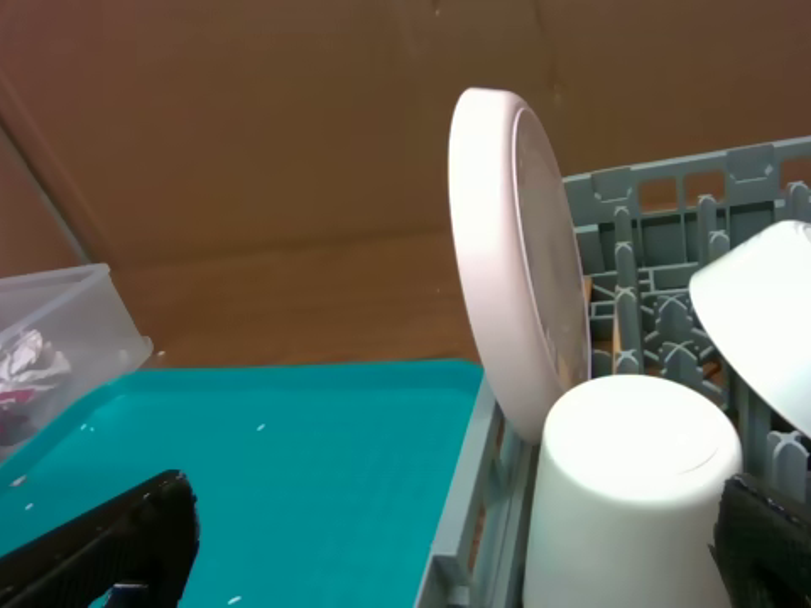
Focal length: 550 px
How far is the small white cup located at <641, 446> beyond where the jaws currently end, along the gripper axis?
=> ~5.0 centimeters
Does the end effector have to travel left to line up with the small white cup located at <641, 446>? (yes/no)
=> No
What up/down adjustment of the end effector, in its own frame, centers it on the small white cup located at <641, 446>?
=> 2.8 centimeters down
